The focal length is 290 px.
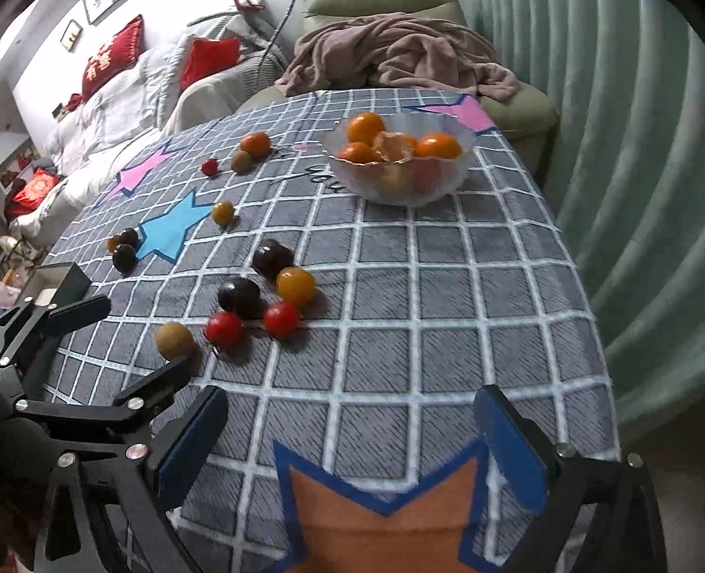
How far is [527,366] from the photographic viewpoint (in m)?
0.134

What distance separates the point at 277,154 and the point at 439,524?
37.8cm

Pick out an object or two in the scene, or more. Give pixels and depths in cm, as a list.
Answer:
- tan fruit (175, 340): 15.2 cm

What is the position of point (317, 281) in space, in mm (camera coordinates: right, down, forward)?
(-23, -3, 190)

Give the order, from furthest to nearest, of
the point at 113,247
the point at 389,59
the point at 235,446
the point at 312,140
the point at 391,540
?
the point at 389,59 → the point at 312,140 → the point at 113,247 → the point at 235,446 → the point at 391,540

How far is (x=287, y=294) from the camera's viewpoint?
0.169 metres

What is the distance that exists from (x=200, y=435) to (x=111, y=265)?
11.50 inches

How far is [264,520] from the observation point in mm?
103

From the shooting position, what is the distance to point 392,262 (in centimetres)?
19.3

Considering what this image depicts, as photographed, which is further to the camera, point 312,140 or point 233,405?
point 312,140

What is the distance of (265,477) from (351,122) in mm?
275

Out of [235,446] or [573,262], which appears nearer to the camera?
[235,446]

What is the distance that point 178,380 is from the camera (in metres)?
0.132

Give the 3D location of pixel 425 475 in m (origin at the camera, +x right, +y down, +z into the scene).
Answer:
(0.034, 0.085, 0.111)

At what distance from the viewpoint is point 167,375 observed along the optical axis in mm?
123

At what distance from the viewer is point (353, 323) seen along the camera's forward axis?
16.8cm

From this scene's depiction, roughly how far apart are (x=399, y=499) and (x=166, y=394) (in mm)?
120

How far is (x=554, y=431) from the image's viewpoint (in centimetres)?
10.8
